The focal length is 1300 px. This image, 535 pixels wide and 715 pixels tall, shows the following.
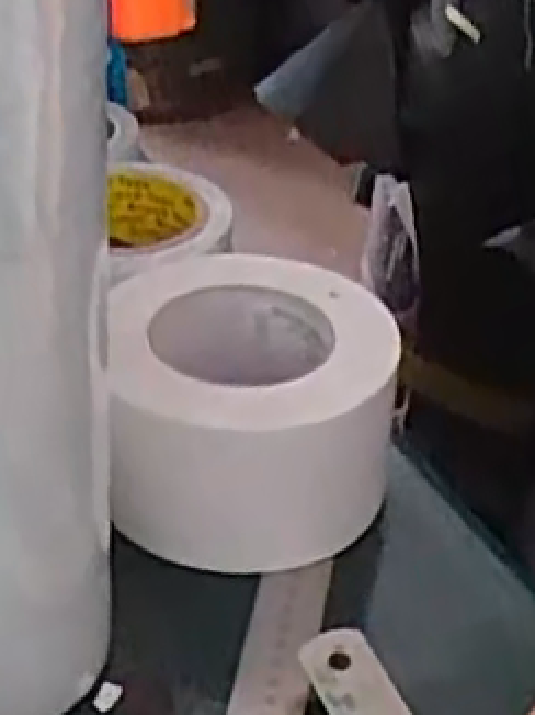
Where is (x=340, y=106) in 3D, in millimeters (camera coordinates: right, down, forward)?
(73, -253, 1323)

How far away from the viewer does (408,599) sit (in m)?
0.63

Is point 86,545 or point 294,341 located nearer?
point 86,545

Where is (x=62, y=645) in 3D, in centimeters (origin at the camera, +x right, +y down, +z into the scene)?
(-7.7, 10.9, 48.6)

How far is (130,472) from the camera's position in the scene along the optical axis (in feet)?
1.71

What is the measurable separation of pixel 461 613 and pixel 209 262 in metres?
0.21

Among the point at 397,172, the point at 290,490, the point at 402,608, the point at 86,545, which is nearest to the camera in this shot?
the point at 86,545

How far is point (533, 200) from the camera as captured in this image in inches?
46.65

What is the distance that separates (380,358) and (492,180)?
26.92 inches

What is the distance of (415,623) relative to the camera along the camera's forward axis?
2.062 feet

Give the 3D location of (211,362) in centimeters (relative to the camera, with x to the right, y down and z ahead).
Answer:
(-2.5, 0.2, 58.0)

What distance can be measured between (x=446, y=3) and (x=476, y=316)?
0.30 meters

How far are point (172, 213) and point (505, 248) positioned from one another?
576mm

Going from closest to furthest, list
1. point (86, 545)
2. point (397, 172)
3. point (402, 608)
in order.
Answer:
point (86, 545) < point (402, 608) < point (397, 172)

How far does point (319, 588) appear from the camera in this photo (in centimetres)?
53.8

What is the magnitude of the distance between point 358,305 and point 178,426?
116mm

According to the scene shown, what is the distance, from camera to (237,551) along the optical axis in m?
0.55

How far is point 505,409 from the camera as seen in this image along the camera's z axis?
4.340 ft

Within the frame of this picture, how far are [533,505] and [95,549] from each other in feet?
3.03

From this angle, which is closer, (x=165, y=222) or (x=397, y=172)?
(x=165, y=222)

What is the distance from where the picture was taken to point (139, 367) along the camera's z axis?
1.748 ft

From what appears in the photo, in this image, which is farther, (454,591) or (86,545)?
(454,591)

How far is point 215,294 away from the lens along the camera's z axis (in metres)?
0.59
